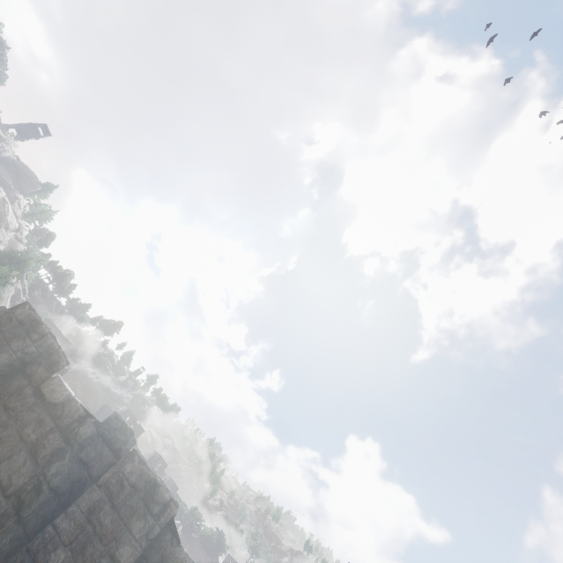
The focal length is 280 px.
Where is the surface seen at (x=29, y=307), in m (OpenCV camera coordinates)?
(-5.68, 0.60, 6.33)

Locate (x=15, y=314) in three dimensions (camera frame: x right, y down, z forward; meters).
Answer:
(-5.84, 0.72, 6.16)

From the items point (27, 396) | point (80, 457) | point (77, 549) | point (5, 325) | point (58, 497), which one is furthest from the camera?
point (5, 325)

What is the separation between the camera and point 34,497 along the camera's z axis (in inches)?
183

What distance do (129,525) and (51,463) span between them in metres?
1.86

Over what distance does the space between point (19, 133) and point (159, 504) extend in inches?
3962

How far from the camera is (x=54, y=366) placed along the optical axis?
6544 mm

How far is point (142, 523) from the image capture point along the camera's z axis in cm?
451

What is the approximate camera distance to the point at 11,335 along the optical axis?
5.84 metres

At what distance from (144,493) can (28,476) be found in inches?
79.3

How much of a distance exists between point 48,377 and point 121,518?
322cm

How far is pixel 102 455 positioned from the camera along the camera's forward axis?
5.25m

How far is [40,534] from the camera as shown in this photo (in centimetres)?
415

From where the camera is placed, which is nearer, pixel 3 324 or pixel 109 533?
pixel 109 533

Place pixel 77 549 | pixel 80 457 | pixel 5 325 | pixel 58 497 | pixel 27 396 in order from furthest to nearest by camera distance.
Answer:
1. pixel 5 325
2. pixel 27 396
3. pixel 80 457
4. pixel 58 497
5. pixel 77 549

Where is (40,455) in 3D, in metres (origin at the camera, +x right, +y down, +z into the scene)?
(-4.31, 3.11, 5.01)

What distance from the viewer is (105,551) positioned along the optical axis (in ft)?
13.8

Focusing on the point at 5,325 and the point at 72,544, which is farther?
the point at 5,325

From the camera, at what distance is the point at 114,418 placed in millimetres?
5653

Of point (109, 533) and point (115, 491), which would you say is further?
point (115, 491)

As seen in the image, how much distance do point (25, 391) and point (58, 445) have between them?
1.35 metres

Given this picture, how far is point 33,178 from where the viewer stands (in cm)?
6591

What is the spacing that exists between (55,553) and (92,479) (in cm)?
102
